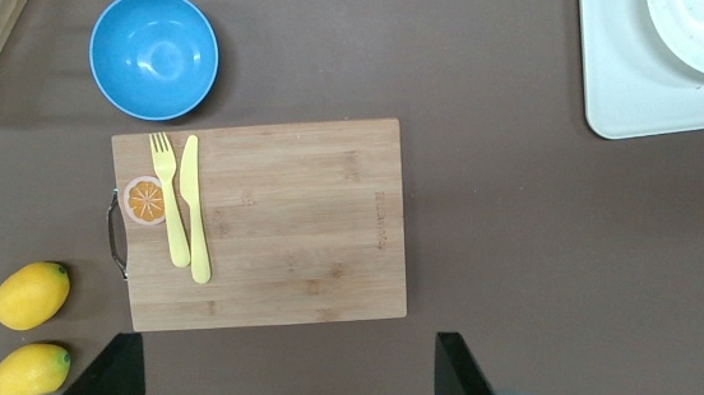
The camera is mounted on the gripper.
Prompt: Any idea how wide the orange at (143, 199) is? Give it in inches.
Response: 1.8 inches

